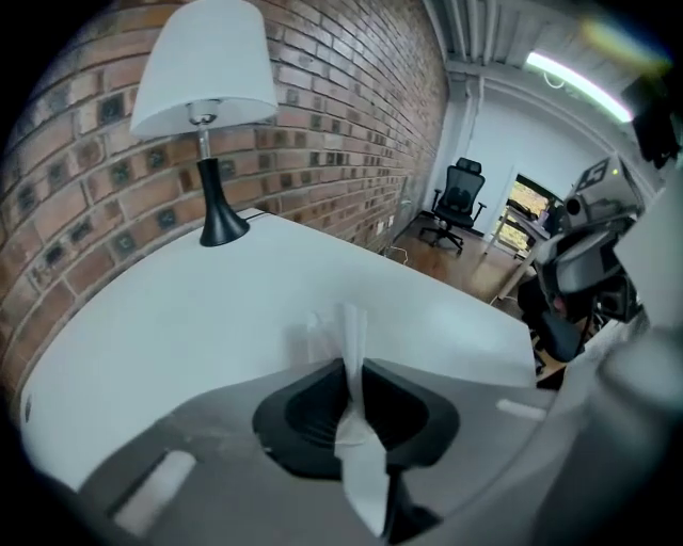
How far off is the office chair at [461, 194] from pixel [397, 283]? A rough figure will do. 229 cm
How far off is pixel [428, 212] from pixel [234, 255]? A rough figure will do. 310 cm
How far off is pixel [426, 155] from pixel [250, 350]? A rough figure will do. 232 cm
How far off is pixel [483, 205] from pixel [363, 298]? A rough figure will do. 217 cm
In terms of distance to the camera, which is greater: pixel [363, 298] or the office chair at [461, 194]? the office chair at [461, 194]
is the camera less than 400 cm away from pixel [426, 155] yep
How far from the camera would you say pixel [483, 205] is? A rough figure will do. 141 cm
